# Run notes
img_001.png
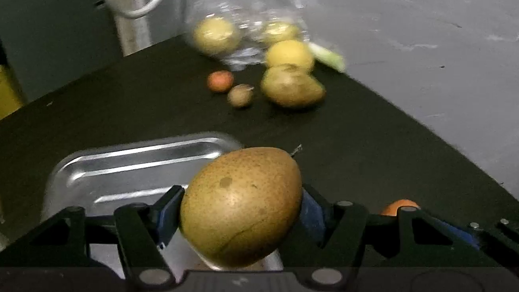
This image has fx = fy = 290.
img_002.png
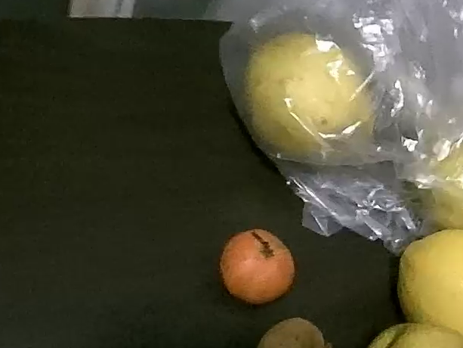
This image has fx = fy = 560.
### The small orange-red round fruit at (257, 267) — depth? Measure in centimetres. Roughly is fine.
22 cm

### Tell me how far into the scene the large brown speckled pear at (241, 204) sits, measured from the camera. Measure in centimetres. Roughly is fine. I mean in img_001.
12 cm

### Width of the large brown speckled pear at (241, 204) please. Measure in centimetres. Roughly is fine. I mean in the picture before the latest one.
5 cm

